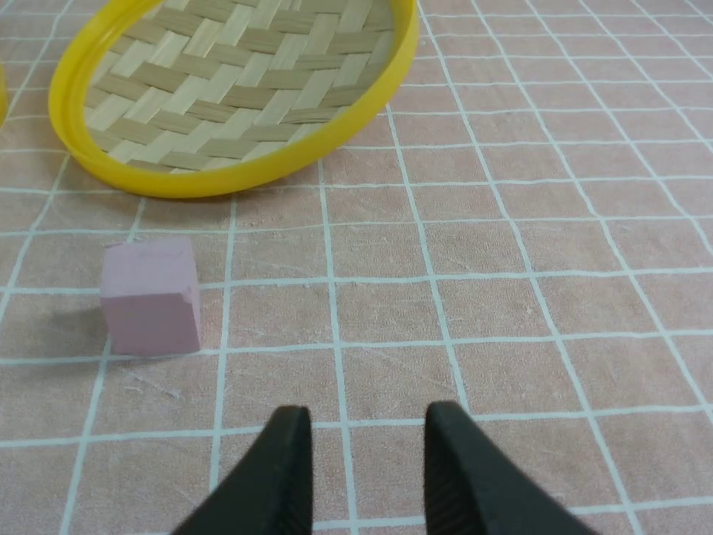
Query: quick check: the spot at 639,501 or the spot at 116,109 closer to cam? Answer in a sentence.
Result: Weighing the spot at 639,501 against the spot at 116,109 for camera distance, the nearer is the spot at 639,501.
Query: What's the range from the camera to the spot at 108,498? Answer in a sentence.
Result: The distance from the camera to the spot at 108,498 is 23cm.
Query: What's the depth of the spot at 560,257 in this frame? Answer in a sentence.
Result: The depth of the spot at 560,257 is 33cm.
